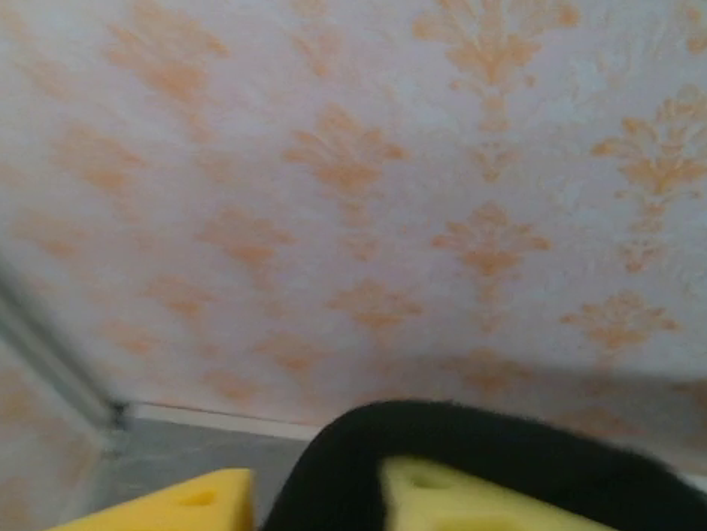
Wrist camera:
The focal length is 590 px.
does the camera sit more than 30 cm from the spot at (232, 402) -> Yes.
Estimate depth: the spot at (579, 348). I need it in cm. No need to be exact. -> About 37 cm.
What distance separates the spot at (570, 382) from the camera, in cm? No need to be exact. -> About 40 cm.
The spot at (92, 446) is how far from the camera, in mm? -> About 551 mm.
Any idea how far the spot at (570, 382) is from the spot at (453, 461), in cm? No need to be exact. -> About 35 cm.
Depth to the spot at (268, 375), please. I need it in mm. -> About 476 mm.
